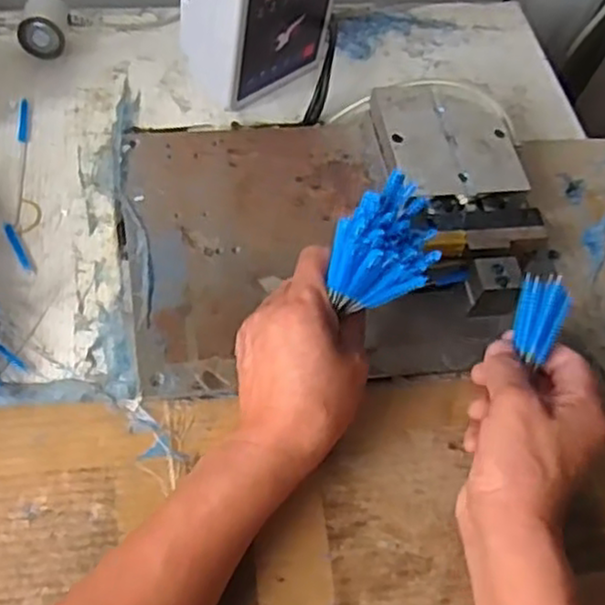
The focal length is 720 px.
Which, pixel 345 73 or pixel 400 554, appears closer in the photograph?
pixel 400 554

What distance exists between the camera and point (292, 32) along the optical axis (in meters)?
0.58

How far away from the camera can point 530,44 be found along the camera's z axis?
719mm

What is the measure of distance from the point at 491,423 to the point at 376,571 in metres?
0.11

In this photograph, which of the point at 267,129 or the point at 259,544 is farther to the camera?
the point at 267,129

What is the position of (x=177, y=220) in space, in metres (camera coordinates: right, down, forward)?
(-0.093, -0.060, 0.528)

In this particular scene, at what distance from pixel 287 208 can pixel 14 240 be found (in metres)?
0.20

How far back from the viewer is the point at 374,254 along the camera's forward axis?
396 millimetres

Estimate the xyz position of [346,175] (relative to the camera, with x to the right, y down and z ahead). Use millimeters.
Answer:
(34, -101, 576)

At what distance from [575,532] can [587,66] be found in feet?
2.39

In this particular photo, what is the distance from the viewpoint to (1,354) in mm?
459

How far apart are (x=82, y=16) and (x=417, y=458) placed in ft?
1.54

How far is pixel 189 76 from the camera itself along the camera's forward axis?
0.61 meters

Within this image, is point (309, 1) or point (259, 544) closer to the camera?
point (259, 544)

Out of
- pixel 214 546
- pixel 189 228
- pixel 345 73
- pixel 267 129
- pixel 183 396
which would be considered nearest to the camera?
pixel 214 546

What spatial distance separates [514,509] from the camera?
1.284 feet

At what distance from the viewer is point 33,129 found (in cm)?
56.1

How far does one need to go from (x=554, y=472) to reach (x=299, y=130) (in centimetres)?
33.7

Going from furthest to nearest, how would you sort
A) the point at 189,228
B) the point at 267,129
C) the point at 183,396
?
the point at 267,129 > the point at 189,228 > the point at 183,396

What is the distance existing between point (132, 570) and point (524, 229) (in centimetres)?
34.6

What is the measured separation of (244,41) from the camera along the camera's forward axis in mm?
545

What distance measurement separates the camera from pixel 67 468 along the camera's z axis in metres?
0.43

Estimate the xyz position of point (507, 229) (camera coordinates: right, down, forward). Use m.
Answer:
(0.142, -0.051, 0.520)
